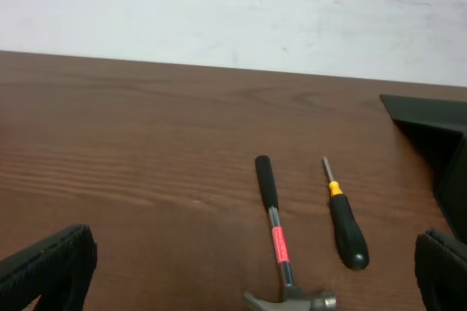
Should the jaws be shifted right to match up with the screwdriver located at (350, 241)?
yep
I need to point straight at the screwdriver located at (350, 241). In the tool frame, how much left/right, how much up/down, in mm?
right by 80 millimeters, down by 137 millimeters
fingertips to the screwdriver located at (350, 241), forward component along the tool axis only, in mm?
about 138 millimeters
